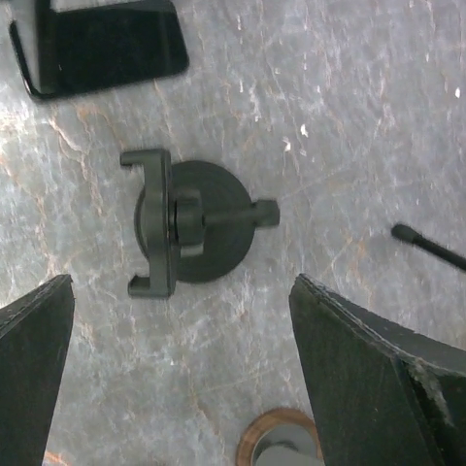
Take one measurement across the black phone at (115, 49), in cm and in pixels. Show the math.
Physical size ≈ 14.8 cm
Opposite edges: (15, 49), (185, 49)
Size in pixels = 185 - 15 = 170 px
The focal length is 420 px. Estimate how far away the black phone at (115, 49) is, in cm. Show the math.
Distance = focal length * physical size / size in pixels = 420 * 14.8 / 170 = 36.6 cm
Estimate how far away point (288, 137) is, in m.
0.417
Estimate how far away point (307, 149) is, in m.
0.422
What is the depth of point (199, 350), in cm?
39.2
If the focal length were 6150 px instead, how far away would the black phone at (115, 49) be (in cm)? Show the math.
Distance = focal length * physical size / size in pixels = 6150 * 14.8 / 170 = 535.4 cm
